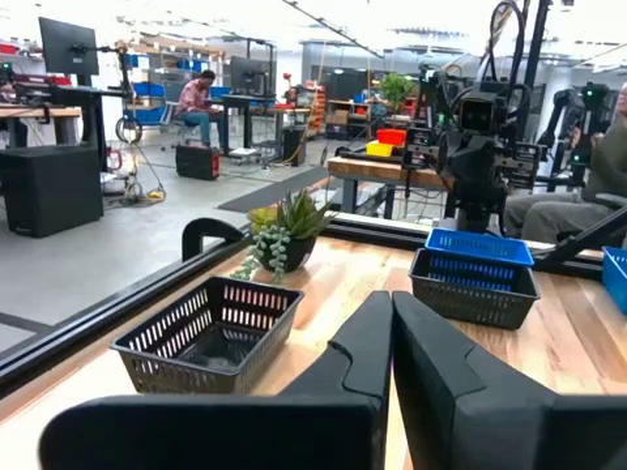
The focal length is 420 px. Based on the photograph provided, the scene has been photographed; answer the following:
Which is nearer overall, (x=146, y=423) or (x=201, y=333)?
(x=146, y=423)

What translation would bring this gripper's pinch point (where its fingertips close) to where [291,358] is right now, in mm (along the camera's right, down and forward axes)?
(-42, 101, 310)

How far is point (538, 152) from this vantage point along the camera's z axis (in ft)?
1.69

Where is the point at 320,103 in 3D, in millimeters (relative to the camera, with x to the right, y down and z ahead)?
(83, -1361, 4412)

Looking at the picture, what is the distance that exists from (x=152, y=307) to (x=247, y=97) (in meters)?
4.16

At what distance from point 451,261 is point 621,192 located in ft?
3.93

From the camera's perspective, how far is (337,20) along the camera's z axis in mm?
4040

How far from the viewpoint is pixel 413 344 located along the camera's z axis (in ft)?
0.25

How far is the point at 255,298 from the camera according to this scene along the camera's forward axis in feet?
1.53

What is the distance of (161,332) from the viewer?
1.311 ft

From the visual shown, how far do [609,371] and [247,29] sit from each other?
459.2 cm

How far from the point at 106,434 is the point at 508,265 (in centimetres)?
58.9

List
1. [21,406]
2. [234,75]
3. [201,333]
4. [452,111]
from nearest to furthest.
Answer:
[21,406] < [201,333] < [452,111] < [234,75]

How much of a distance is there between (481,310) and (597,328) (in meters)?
0.17

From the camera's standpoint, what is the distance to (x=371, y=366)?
0.06 meters

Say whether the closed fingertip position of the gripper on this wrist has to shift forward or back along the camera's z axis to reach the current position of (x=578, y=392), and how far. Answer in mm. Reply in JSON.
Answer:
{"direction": "forward", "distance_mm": 270}

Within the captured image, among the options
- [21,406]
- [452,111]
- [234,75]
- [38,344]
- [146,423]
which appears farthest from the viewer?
[234,75]

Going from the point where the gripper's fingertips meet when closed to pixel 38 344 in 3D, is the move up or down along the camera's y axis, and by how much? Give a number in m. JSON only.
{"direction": "down", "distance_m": 0.075}

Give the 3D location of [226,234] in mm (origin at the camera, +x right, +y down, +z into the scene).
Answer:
(-137, -1, 694)

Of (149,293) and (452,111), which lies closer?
(149,293)

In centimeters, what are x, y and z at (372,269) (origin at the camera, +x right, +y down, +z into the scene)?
(9.4, 5.4, 65.7)

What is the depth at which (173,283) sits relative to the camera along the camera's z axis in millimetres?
546

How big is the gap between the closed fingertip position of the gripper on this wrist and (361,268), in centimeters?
55.5

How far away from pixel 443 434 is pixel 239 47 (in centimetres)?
478.7

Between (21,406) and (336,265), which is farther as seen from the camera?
(336,265)

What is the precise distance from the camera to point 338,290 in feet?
1.89

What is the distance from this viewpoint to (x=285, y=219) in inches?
23.86
